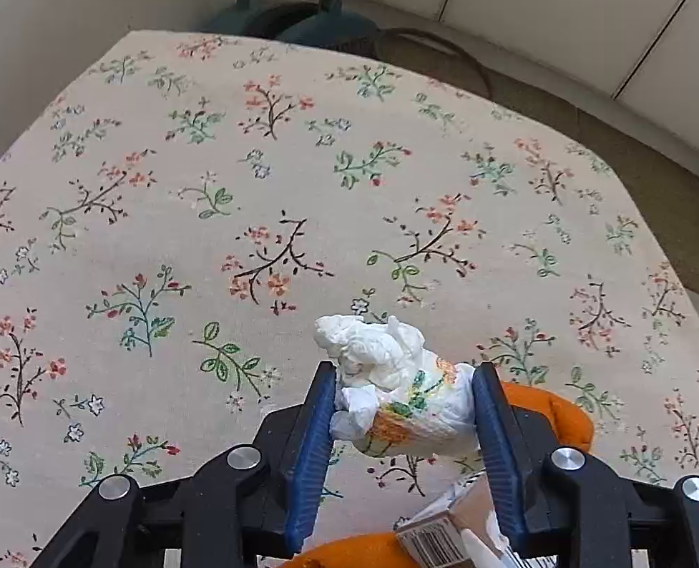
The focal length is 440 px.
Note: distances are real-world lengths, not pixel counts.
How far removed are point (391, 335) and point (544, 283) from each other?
0.162 metres

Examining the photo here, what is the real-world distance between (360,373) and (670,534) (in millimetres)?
91

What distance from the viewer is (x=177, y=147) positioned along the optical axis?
0.834 feet

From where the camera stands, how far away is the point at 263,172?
250 millimetres

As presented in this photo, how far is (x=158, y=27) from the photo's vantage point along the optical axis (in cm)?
53.7

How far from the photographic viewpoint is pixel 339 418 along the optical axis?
0.371ft

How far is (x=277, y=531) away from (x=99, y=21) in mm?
590

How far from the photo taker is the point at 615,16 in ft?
1.937

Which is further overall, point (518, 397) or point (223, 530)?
point (518, 397)

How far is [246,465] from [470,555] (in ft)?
0.344

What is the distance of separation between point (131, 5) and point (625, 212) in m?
0.635

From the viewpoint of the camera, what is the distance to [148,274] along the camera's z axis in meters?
0.215

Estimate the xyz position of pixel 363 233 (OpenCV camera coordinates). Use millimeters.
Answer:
(7, -28, 242)

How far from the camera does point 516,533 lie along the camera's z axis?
6.4 centimetres

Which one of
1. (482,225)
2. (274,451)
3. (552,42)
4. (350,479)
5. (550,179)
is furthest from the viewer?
(552,42)

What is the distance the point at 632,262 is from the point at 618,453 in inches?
5.91

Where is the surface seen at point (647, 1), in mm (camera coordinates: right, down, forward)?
(518, -515, 536)

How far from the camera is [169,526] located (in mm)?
70

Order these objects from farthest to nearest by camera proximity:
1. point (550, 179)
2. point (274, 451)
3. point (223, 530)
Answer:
point (550, 179) > point (274, 451) > point (223, 530)

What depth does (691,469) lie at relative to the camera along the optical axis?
0.207m

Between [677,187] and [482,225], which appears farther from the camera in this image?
[677,187]

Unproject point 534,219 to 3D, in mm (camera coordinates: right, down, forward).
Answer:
(122, -43, 273)
